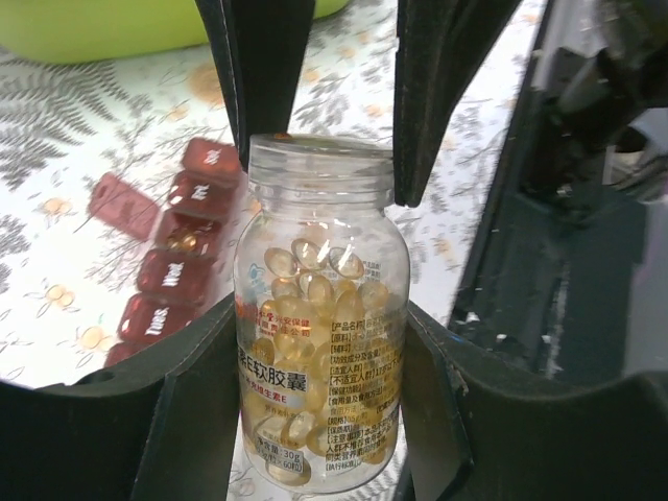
Which is the far one, the point at (471, 160) or the point at (44, 423)?
The point at (471, 160).
Roughly how far is the point at (206, 471) from the point at (472, 136) in the actual scene? I need it in inches.
Approximately 13 inches.
I want to know how far the point at (27, 333) is from the camera. I need it in inches.
Approximately 9 inches.
does the point at (206, 471) sit closer to the lens than the point at (521, 42) does
Yes.
distance camera the point at (54, 98)
I need it in inches.
Approximately 12 inches.
